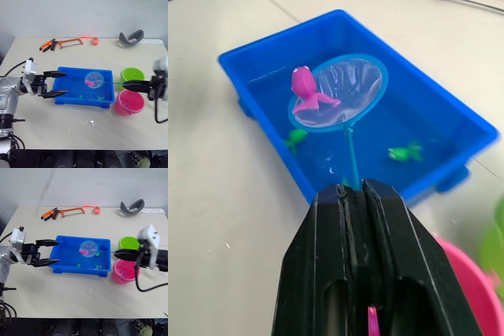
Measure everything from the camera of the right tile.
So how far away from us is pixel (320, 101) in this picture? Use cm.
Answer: Approx. 21.2 centimetres.
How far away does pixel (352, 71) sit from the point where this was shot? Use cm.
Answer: Approx. 19.2 centimetres.
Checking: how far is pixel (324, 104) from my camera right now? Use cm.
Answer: Approx. 21.0 centimetres.
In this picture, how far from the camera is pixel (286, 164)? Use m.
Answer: Approx. 0.279 metres.
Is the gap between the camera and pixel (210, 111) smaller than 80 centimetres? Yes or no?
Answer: Yes.
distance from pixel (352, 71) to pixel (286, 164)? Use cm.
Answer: Approx. 12.5 centimetres.
